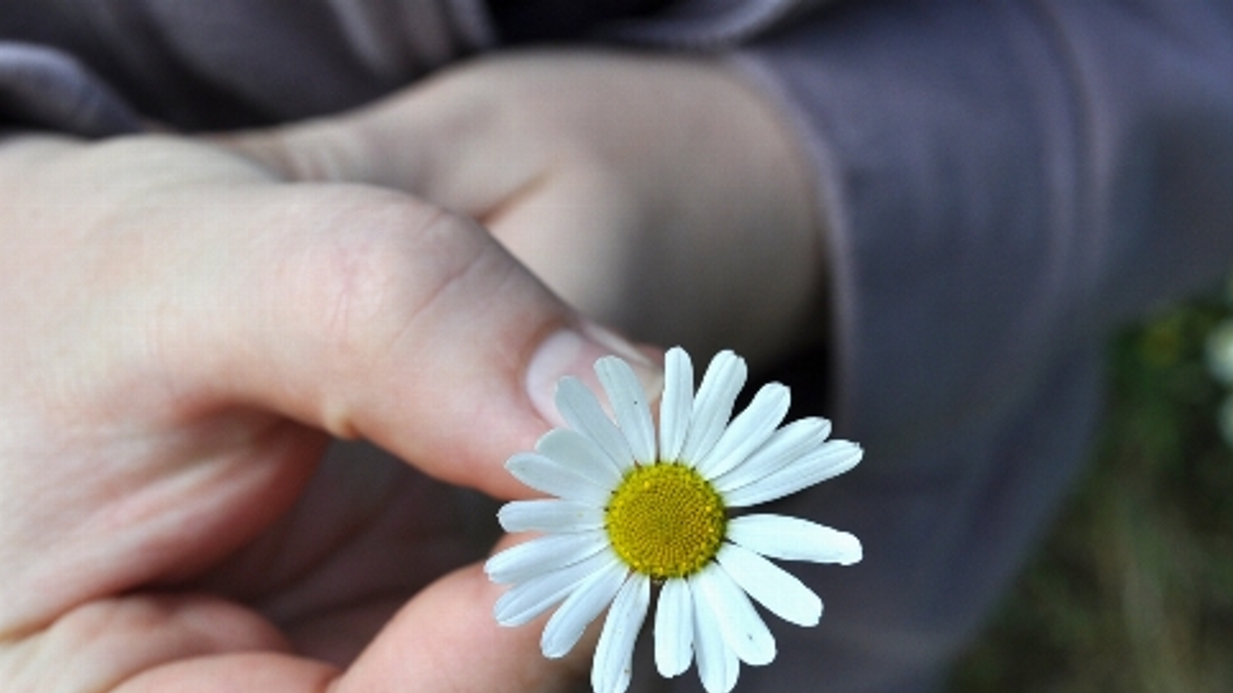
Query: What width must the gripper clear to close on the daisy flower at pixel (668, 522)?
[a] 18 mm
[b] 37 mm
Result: b
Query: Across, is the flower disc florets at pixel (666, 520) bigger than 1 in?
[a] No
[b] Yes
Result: a
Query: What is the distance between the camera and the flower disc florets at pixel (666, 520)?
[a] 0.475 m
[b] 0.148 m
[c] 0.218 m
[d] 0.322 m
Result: c
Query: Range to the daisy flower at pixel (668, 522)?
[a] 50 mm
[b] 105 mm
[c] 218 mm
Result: c
